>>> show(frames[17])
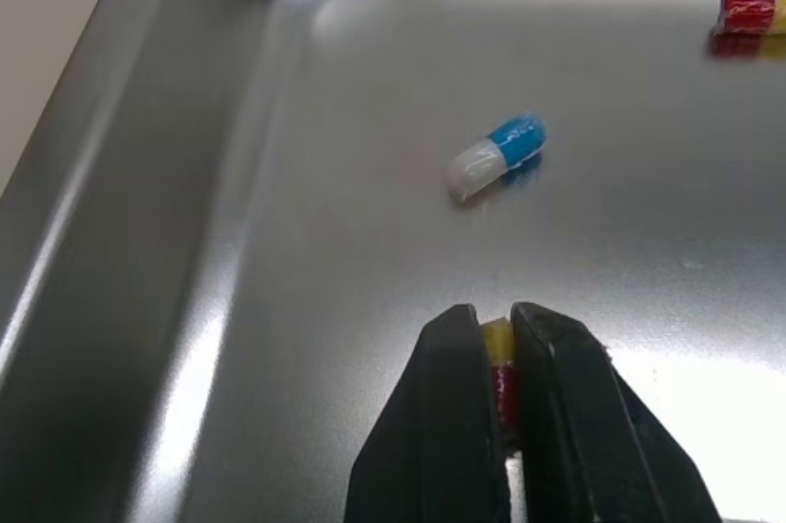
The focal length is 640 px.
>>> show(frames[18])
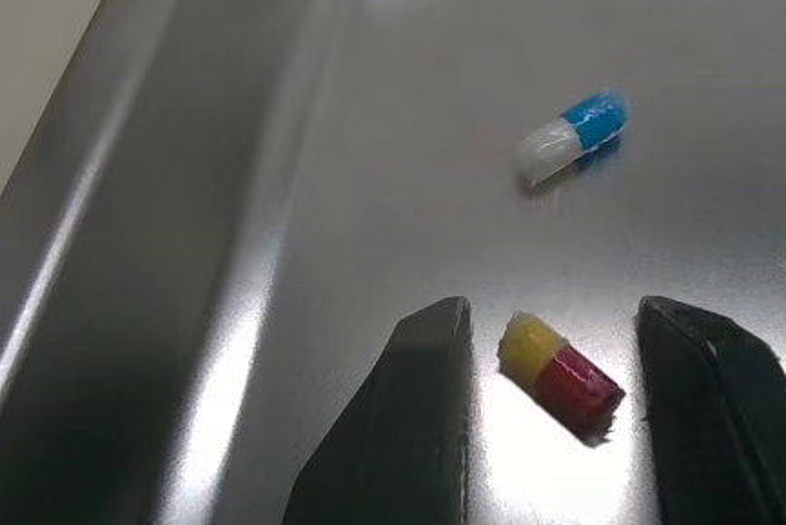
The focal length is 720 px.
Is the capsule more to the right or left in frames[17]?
right
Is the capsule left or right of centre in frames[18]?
right
